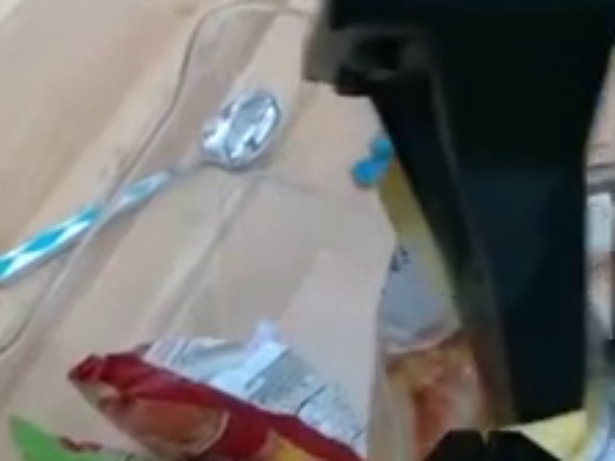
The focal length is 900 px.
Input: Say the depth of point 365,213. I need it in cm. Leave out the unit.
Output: 49.6
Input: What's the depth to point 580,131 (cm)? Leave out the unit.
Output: 10.7
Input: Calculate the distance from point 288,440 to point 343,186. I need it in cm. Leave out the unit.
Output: 24.6
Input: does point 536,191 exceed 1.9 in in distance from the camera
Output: yes
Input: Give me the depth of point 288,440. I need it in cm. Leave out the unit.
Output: 28.0
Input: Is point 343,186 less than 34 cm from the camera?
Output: no
